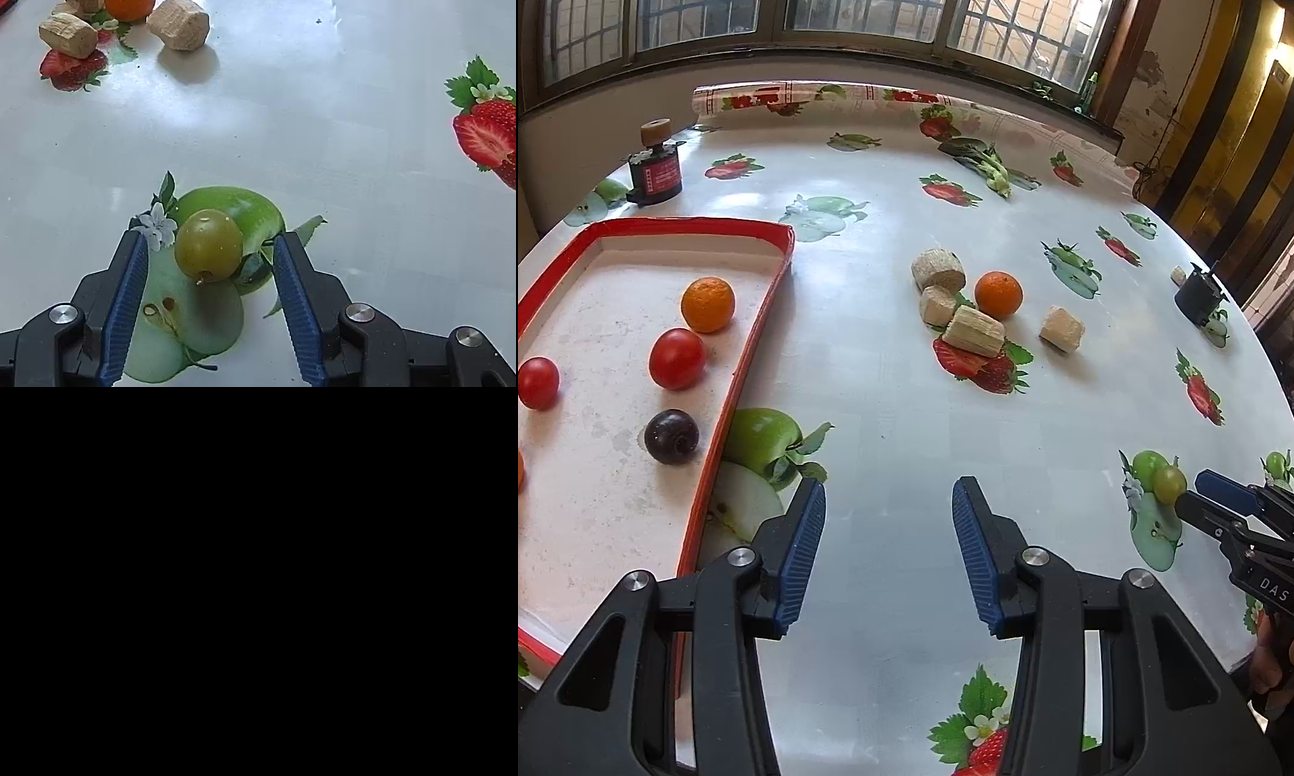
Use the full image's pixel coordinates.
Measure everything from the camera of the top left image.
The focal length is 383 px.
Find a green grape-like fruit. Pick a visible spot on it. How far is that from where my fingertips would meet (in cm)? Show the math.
Where the fingertips would meet: at (211, 248), depth ~ 12.9 cm
Green grape-like fruit: at (209, 243), depth ~ 13.3 cm
Ahead = object depth - fingertip depth = 13.3 - 12.9 = 0.4 cm
Right of the fingertips ~ -0.1 cm
Down from the fingertips ~ -0.1 cm
Straight-line distance = sqrt(ahead**2 + right**2 + down**2) = sqrt(0.4**2 + (-0.1)**2 + (-0.1)**2) = 0.4 cm
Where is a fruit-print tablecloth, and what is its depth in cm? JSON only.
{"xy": [322, 101], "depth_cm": 19.2}
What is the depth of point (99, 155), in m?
0.19
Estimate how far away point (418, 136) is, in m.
0.17
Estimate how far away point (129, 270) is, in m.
0.10
